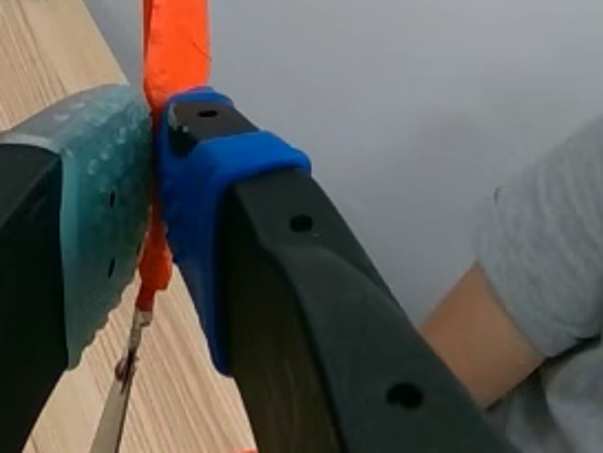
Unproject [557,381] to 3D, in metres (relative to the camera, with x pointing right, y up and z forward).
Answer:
(0.207, -0.123, 0.744)

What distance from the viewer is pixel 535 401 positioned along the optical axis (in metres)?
0.77

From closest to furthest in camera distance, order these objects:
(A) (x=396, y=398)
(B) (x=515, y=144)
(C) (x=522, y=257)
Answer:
(A) (x=396, y=398) → (C) (x=522, y=257) → (B) (x=515, y=144)

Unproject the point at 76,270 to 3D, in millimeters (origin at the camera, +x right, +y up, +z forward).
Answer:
(-28, -5, 108)

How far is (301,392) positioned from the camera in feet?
0.25

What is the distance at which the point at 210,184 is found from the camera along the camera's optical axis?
0.10m

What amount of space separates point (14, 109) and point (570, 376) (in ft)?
1.61

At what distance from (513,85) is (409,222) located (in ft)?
0.68

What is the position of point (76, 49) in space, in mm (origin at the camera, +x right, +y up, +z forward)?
(-205, 160, 763)

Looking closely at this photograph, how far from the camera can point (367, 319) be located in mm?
78

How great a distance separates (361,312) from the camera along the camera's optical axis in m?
0.08

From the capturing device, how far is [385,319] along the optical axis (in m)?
0.08

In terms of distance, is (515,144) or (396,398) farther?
(515,144)

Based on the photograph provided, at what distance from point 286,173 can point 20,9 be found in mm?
730

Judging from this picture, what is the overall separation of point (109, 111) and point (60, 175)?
19 mm

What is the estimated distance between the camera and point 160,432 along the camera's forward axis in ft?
1.70

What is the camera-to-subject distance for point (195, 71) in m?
0.13

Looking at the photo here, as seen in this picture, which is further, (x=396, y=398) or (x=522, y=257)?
(x=522, y=257)

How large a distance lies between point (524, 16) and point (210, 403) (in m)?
0.55

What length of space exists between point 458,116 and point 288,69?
19.4cm

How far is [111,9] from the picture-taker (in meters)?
0.95

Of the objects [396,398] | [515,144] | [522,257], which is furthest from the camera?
[515,144]
